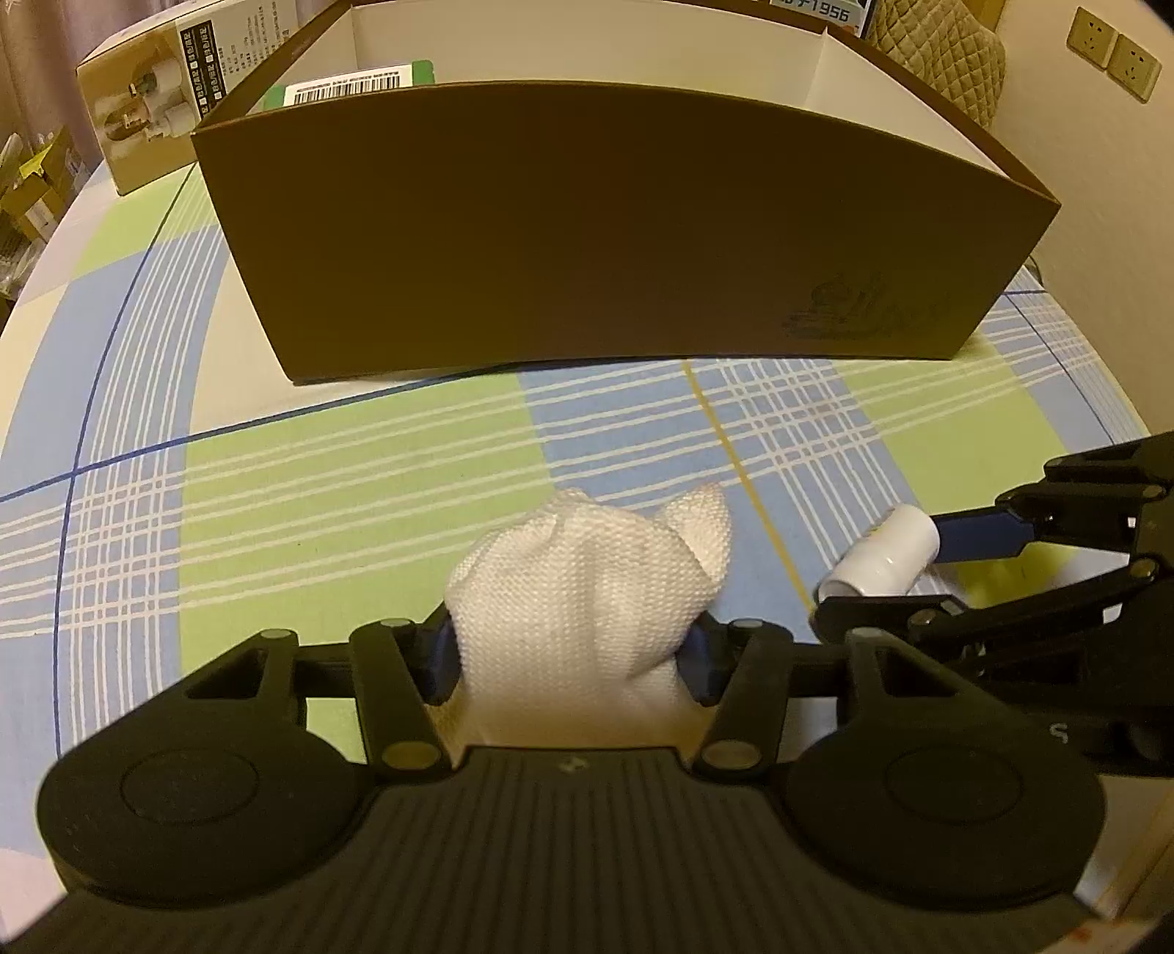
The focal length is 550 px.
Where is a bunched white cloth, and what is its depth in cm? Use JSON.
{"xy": [588, 588], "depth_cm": 11.4}
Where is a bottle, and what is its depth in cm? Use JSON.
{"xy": [881, 562], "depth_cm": 15.6}
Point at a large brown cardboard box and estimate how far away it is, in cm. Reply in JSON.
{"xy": [588, 235], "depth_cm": 16.6}
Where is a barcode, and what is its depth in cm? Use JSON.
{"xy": [345, 85], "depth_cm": 12.6}
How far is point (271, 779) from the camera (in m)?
0.049
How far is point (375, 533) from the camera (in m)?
0.178
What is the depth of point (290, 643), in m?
0.087
